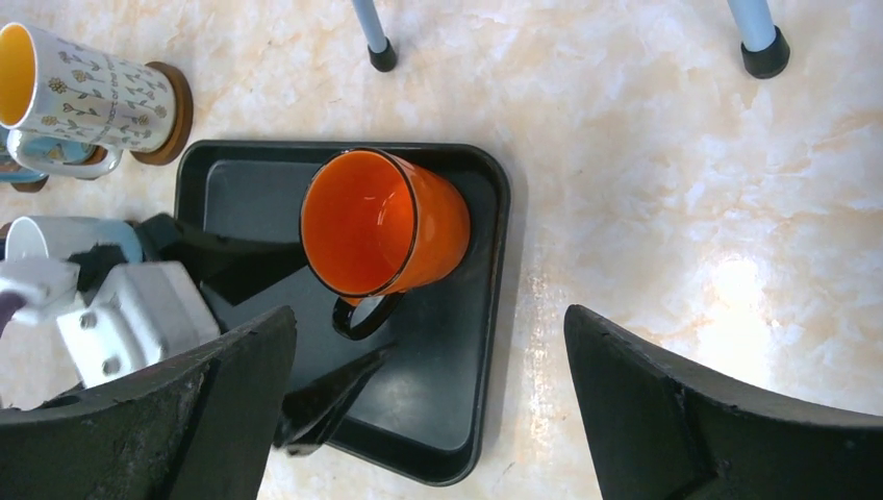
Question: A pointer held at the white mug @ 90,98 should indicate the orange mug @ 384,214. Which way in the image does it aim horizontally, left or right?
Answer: right

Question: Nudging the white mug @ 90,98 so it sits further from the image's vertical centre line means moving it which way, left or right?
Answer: left

